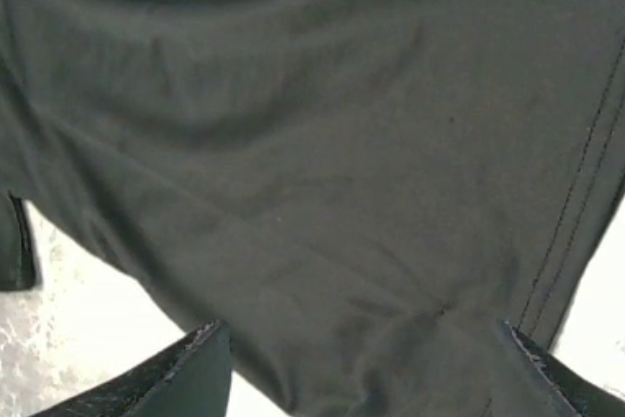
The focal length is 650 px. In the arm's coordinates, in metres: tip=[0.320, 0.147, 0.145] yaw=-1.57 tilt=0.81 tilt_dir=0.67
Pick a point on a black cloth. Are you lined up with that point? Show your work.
Black cloth: pixel (351, 104)
Going straight down, the gripper lands at: (556, 227)
Error right in the image ≈ -0.097 m
Error up in the image ≈ 0.046 m
Image right, in the arm's axes = (cos(yaw), sin(yaw)) = (cos(-1.57), sin(-1.57)) = (0.001, -1.000)
Image up, in the arm's axes = (-sin(yaw), cos(yaw)) = (1.000, 0.001)
Move = error right × image right + error up × image up = -0.097 × (0.001, -1.000) + 0.046 × (1.000, 0.001) = (0.046, 0.097) m
Goal = tip + move = (0.320, 0.147) + (0.046, 0.097) = (0.366, 0.244) m
Distance to move = √(0.046² + 0.097²) = 0.107 m
Lined up (within 0.02 m)? 0.107 ≥ 0.02, so no
